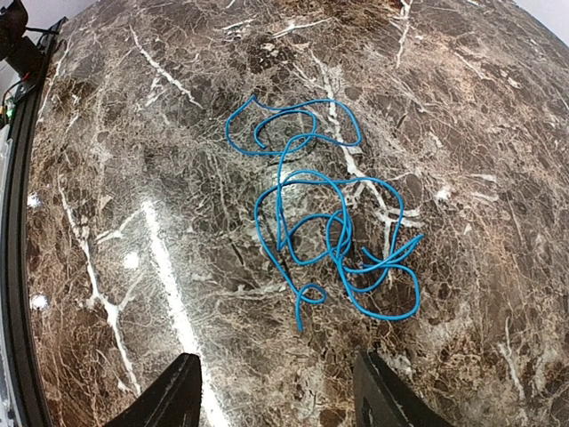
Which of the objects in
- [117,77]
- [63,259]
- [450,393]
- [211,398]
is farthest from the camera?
[117,77]

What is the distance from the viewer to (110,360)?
195mm

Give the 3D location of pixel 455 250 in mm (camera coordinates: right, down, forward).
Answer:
(121, 24, 181)

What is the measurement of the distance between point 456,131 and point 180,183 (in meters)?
0.230

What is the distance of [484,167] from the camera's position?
0.197m

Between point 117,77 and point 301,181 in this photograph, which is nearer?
point 301,181

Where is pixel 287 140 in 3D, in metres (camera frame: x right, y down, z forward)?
(0.009, -0.058, 0.236)

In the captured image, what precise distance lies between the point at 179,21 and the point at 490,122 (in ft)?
1.287

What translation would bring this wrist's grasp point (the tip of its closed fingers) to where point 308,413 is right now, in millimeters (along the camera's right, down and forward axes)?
(19, 71, 68)

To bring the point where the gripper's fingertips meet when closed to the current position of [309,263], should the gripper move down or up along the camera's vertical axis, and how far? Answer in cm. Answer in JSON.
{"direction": "up", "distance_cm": 2.0}

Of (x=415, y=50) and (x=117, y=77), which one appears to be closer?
(x=415, y=50)

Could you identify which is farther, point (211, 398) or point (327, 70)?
point (327, 70)

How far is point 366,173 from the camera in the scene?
21.3 centimetres

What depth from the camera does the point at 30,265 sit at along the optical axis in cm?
24.4

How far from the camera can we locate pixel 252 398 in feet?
0.559

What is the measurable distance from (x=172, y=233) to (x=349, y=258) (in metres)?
0.132

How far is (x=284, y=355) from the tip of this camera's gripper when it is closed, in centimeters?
9.2

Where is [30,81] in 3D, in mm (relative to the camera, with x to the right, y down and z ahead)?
(-441, -238, 388)

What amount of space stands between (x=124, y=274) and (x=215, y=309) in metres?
0.085

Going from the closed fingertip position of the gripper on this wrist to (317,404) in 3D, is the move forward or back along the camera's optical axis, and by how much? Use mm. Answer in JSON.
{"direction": "forward", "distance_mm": 69}

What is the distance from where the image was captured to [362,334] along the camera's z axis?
0.572 ft

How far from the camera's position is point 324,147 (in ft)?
0.747

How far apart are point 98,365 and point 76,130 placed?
0.265 metres

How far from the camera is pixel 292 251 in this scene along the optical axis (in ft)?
0.659

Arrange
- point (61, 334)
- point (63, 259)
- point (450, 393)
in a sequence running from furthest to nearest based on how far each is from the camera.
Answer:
1. point (63, 259)
2. point (61, 334)
3. point (450, 393)

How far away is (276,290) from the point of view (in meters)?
0.195

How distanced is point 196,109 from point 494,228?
0.271m
